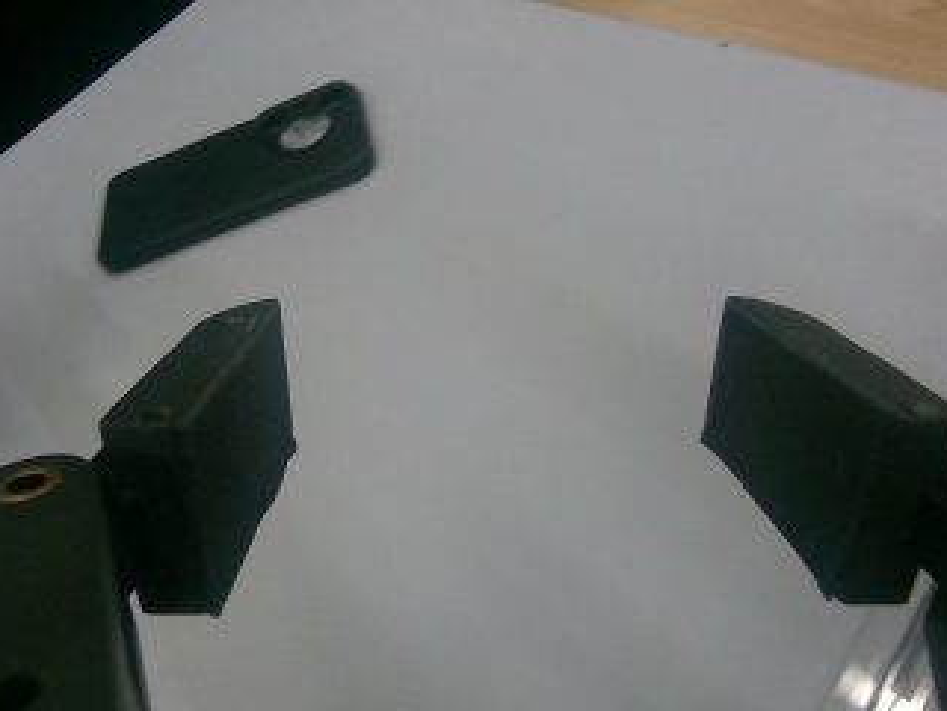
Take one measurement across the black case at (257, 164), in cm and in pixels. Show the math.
Physical size ~ 16.3 cm
Edge pixels: (100, 226), (365, 123)
Size in pixels = sqrt((365 - 100)**2 + (226 - 123)**2) = 284 px
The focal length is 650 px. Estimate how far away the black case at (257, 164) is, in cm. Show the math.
Depth = focal length * physical size / size in pixels = 650 * 16.3 / 284 = 37.3 cm
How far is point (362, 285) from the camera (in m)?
0.298
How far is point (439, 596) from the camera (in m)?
0.214
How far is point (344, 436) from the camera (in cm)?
25.8
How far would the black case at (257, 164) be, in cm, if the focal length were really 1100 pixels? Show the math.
Depth = focal length * physical size / size in pixels = 1100 * 16.3 / 284 = 63.1 cm
